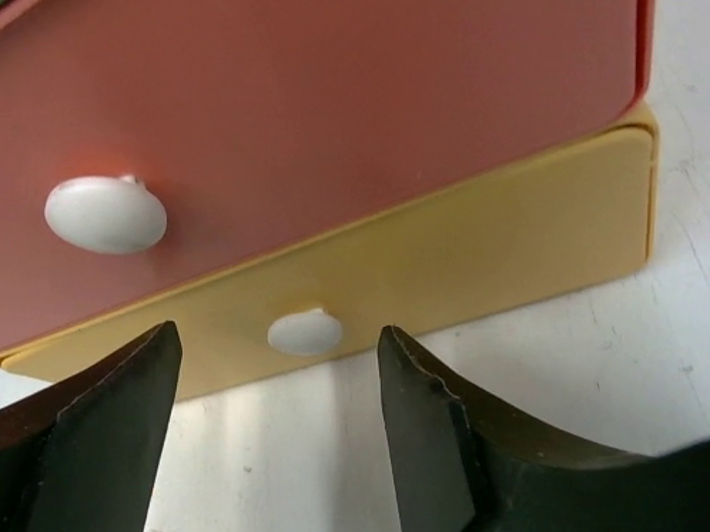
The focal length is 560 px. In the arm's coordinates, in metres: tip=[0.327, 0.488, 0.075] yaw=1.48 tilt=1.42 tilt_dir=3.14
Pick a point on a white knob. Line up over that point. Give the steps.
White knob: at (103, 214)
Going straight down, the gripper lands at: (277, 338)
Offset right in the picture ≈ 0.001 m
Offset up in the picture ≈ -0.001 m
Picture right, in the arm's axes = (cos(yaw), sin(yaw)) = (cos(1.48), sin(1.48)) = (0.091, 0.996)
Picture up, in the arm's axes = (-sin(yaw), cos(yaw)) = (-0.996, 0.091)
Move = offset right · picture right + offset up · picture up = 0.001 · (0.091, 0.996) + (-0.001) · (-0.996, 0.091) = (0.001, 0.001) m
Goal = tip + move = (0.327, 0.488) + (0.001, 0.001) = (0.328, 0.489) m
Distance to move = √(0.001² + 0.001²) = 0.001 m
Lined up already (within 0.02 m)? 0.001 < 0.02, so yes
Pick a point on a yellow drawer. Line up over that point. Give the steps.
Yellow drawer: at (552, 224)
Going straight down, the gripper lands at: (277, 338)
Offset right in the picture ≈ 0.072 m
Offset up in the picture ≈ 0.014 m
Picture right, in the arm's axes = (cos(yaw), sin(yaw)) = (cos(1.48), sin(1.48)) = (0.091, 0.996)
Picture up, in the arm's axes = (-sin(yaw), cos(yaw)) = (-0.996, 0.091)
Move = offset right · picture right + offset up · picture up = 0.072 · (0.091, 0.996) + 0.014 · (-0.996, 0.091) = (-0.007, 0.073) m
Goal = tip + move = (0.327, 0.488) + (-0.007, 0.073) = (0.320, 0.561) m
Distance to move = √((-0.007)² + 0.073²) = 0.073 m
Lined up already (within 0.02 m)? 0.073 ≥ 0.02, so no
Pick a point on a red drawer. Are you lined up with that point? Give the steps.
Red drawer: at (290, 79)
Going straight down, the gripper lands at: (277, 338)
Offset right in the picture ≈ 0.041 m
Offset up in the picture ≈ 0.009 m
Picture right, in the arm's axes = (cos(yaw), sin(yaw)) = (cos(1.48), sin(1.48)) = (0.091, 0.996)
Picture up, in the arm's axes = (-sin(yaw), cos(yaw)) = (-0.996, 0.091)
Move = offset right · picture right + offset up · picture up = 0.041 · (0.091, 0.996) + 0.009 · (-0.996, 0.091) = (-0.005, 0.042) m
Goal = tip + move = (0.327, 0.488) + (-0.005, 0.042) = (0.322, 0.530) m
Distance to move = √((-0.005)² + 0.042²) = 0.042 m
Lined up (within 0.02 m)? 0.042 ≥ 0.02, so no
